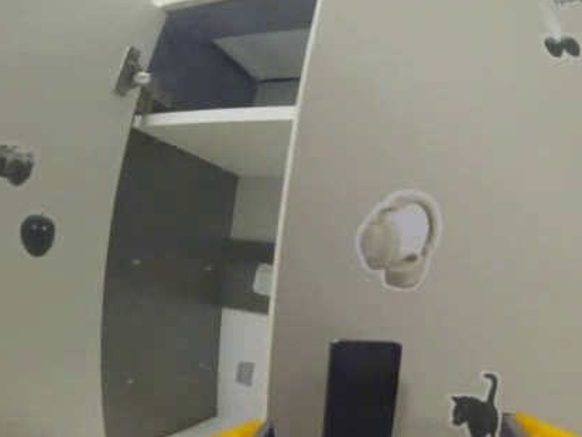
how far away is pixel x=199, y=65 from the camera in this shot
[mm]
563 mm
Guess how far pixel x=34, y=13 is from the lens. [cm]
29.9 cm
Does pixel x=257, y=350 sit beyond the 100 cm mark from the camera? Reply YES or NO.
NO
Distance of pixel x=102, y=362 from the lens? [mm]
450 mm
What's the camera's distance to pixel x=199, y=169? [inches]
24.5 in
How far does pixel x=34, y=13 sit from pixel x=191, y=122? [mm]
210 mm
